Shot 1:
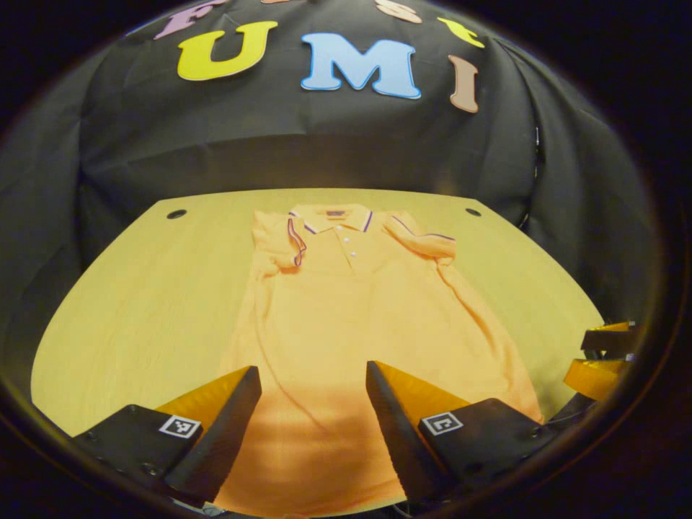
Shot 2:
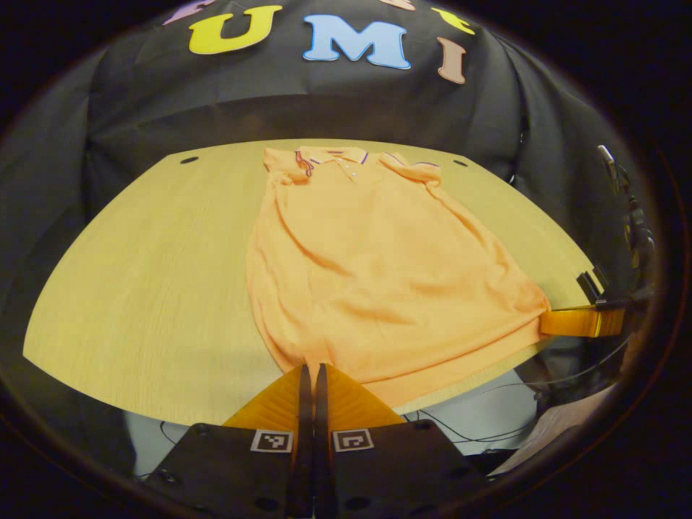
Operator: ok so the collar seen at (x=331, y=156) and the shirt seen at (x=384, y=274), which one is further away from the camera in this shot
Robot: the collar
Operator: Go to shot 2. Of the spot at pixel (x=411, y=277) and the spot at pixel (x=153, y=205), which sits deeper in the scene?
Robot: the spot at pixel (x=153, y=205)
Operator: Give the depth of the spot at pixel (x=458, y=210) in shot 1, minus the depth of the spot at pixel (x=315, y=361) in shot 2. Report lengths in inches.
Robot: 20.1 in
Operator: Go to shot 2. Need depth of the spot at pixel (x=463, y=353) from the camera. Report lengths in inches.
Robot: 7.2 in
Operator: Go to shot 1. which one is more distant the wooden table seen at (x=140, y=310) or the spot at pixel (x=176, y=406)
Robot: the wooden table seen at (x=140, y=310)
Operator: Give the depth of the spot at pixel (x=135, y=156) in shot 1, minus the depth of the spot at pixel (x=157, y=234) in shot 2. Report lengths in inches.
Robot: 8.3 in
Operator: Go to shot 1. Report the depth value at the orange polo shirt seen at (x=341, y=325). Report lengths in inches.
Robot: 10.3 in
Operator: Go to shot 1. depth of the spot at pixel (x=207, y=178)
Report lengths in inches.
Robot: 23.9 in
